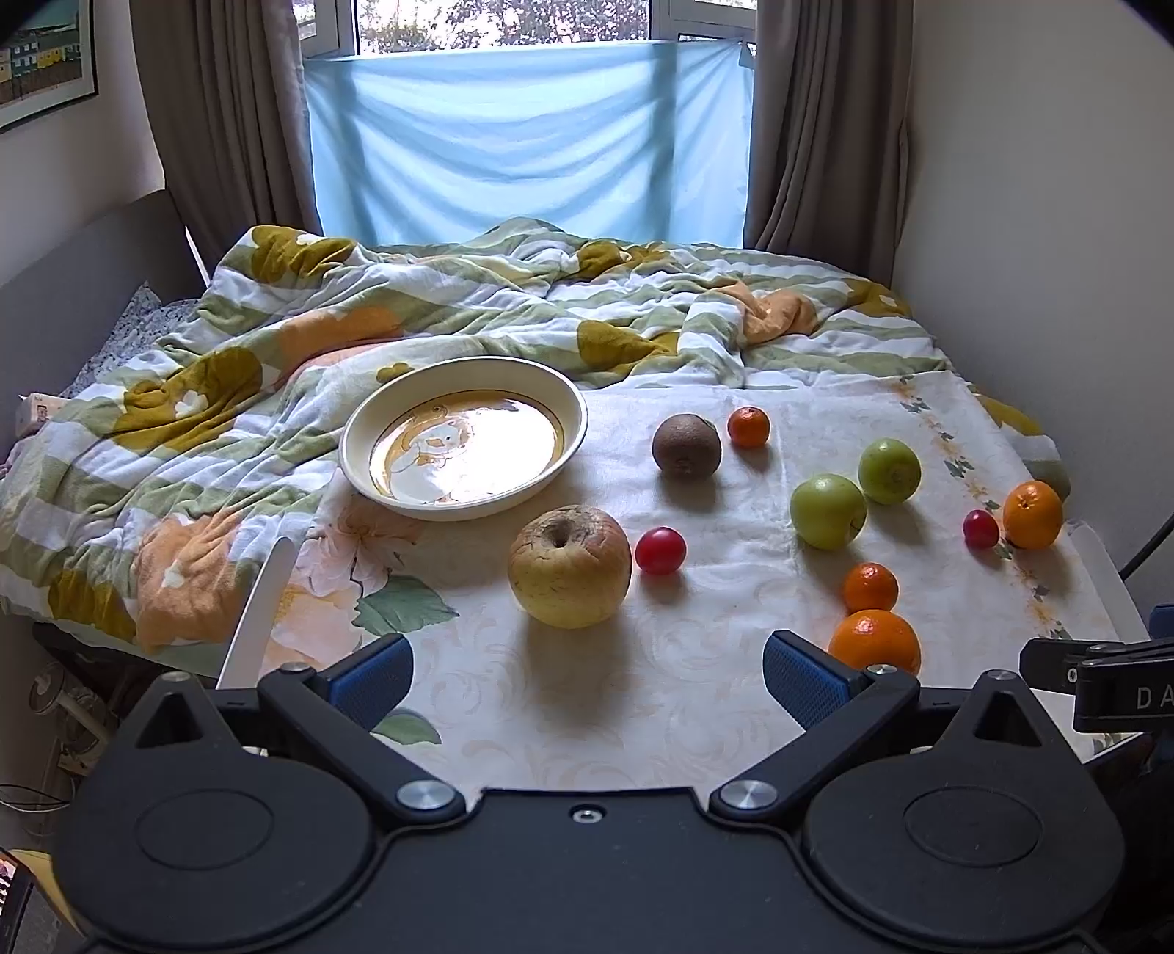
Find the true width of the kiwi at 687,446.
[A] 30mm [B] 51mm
B
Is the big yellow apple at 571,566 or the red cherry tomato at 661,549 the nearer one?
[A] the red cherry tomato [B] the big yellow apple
B
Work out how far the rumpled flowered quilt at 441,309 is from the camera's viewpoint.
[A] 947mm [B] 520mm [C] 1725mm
A
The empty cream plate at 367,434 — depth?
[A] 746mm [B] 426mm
B
